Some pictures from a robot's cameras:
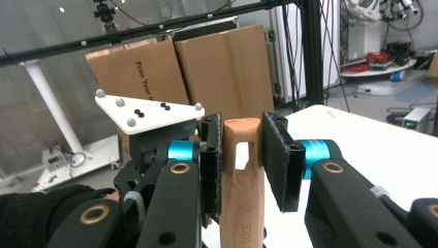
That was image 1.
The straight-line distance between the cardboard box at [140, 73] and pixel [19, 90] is 1.1 m.
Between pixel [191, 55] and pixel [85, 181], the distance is 1.4 m.
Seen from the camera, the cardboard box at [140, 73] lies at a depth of 1.5 m.
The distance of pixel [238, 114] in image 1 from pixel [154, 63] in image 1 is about 0.8 m.
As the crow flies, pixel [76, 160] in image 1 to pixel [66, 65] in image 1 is 0.8 m.
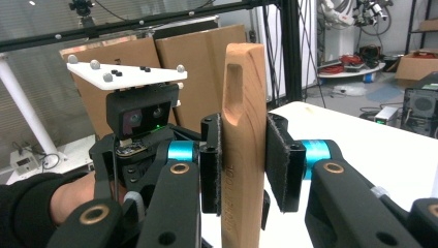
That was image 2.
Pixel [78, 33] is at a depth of 0.9 m.
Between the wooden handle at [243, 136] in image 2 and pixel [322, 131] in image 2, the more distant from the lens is pixel [322, 131] in image 2.
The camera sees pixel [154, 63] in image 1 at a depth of 1.5 m.
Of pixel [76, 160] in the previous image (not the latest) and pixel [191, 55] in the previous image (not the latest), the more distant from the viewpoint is pixel [76, 160] in the previous image (not the latest).
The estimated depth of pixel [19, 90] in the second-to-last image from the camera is 1.8 m.
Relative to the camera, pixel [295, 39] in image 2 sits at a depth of 1.3 m.
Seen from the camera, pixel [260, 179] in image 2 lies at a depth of 0.1 m.
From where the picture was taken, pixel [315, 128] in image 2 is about 0.6 m away.
